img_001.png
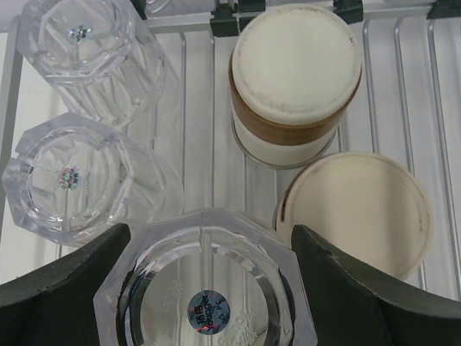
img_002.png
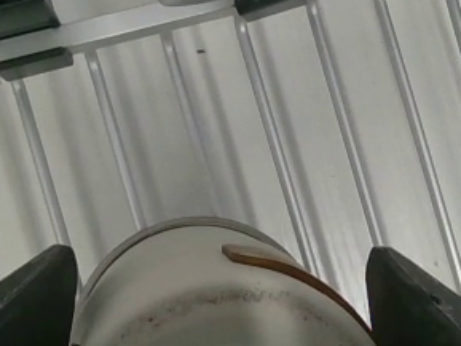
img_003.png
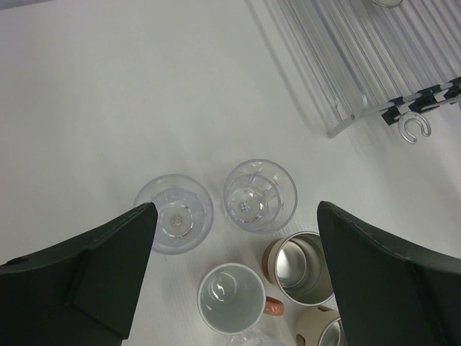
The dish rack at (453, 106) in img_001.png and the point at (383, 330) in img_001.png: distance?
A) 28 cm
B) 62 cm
A
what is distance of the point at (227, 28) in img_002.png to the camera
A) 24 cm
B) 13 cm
A
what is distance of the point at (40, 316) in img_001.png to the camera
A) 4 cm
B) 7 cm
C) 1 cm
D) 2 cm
B
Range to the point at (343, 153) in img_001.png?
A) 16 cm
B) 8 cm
A
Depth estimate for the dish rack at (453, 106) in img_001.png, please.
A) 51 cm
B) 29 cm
B
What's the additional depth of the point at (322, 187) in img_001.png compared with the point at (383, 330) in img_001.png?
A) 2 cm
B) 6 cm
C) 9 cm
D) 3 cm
C
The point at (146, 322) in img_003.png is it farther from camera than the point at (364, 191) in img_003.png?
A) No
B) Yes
A
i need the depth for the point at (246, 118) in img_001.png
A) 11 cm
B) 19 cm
B
